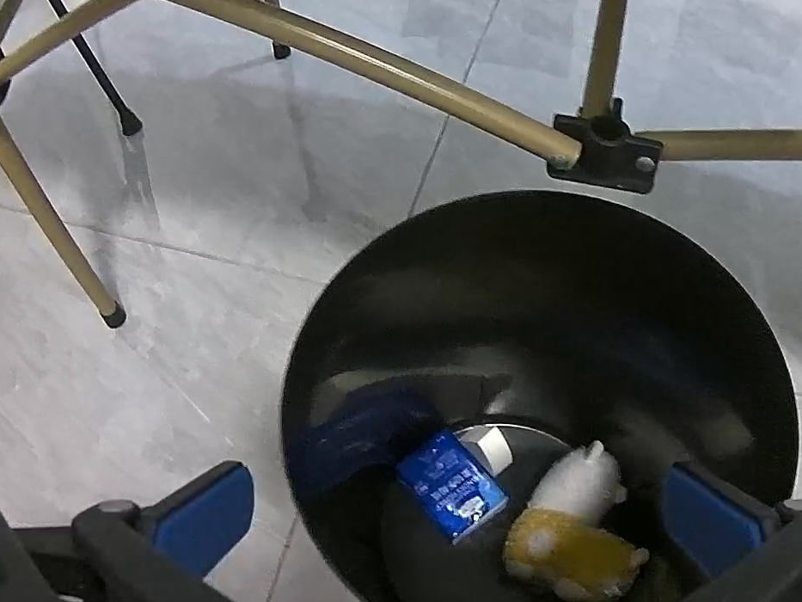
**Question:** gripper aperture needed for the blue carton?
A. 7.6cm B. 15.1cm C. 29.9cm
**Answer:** A

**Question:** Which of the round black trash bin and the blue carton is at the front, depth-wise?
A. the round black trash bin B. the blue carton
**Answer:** A

